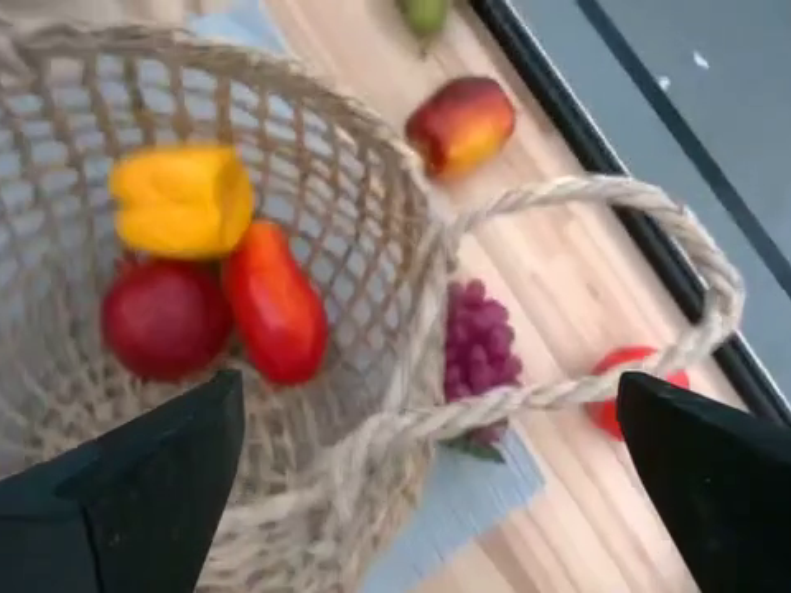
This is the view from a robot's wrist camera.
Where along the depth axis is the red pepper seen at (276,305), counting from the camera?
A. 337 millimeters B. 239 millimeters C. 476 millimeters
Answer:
A. 337 millimeters
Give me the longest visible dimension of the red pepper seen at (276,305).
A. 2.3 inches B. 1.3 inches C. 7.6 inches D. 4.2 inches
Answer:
D. 4.2 inches
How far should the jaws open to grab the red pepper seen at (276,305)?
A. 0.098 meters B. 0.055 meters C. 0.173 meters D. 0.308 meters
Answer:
B. 0.055 meters
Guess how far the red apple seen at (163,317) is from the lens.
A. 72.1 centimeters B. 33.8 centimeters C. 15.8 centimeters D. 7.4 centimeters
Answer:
B. 33.8 centimeters
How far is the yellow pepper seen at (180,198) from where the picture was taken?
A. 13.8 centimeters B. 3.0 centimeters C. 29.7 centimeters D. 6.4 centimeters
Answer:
C. 29.7 centimeters
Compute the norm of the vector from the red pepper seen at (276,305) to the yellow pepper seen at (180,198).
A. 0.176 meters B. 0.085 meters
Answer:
B. 0.085 meters
